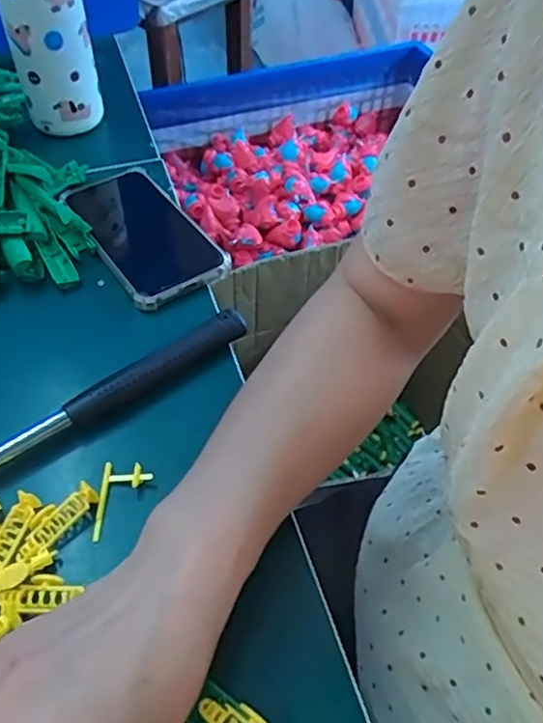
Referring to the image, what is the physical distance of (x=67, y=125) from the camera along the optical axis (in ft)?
1.80

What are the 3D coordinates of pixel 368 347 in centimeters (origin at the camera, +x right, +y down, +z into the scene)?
(5.0, -0.8, 32.0)

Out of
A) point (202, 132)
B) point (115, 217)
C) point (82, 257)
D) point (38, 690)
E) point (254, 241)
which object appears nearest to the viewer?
point (38, 690)

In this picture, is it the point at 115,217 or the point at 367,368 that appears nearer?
the point at 367,368

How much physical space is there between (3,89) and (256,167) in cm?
73.2

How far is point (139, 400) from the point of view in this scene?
37.5 centimetres

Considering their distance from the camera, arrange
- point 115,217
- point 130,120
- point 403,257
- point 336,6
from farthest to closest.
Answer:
point 336,6, point 130,120, point 115,217, point 403,257

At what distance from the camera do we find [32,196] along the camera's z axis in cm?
46.0

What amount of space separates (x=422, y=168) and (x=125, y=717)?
248 mm

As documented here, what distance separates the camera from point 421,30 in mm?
1589

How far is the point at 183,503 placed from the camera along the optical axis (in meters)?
0.28

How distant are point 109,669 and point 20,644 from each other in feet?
0.14

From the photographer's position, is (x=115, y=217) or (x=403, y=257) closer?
(x=403, y=257)

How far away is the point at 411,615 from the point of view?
0.35 meters

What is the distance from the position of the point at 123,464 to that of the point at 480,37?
29.7 cm

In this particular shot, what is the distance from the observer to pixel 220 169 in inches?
49.31

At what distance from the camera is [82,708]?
0.691ft

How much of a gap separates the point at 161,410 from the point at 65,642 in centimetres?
17.4

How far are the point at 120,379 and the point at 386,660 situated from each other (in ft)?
0.73

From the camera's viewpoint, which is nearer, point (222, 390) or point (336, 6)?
point (222, 390)

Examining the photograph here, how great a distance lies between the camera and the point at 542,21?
0.20m

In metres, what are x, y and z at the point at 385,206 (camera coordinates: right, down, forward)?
(0.053, -0.074, 0.287)

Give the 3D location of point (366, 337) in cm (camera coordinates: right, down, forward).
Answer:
(4.9, -1.3, 32.0)
